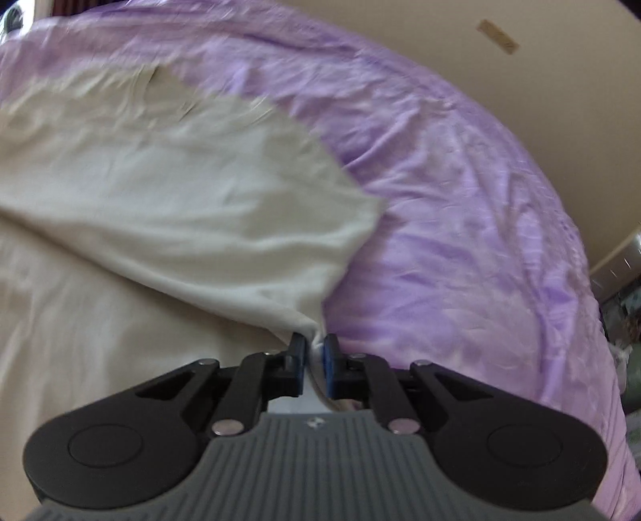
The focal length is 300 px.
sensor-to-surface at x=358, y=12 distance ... 118.5 centimeters
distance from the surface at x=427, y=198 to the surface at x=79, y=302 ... 36.8 centimeters
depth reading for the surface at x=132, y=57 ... 30.1 centimeters
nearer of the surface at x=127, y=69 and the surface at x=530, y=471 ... The surface at x=530, y=471
